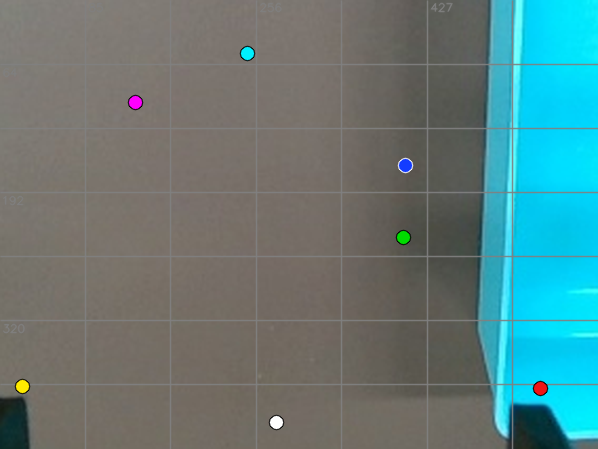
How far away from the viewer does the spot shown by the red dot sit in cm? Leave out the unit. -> 49.7
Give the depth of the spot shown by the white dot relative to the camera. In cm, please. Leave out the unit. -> 58.7
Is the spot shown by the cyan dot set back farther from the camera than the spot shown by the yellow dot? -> no
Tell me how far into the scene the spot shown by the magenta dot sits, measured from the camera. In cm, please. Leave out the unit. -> 51.1
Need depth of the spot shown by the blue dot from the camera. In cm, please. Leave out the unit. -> 52.2
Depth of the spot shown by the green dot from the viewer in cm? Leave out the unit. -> 53.8
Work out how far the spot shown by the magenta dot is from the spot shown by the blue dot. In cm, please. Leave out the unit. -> 17.5
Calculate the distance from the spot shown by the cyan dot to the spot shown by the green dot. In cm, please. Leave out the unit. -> 15.7
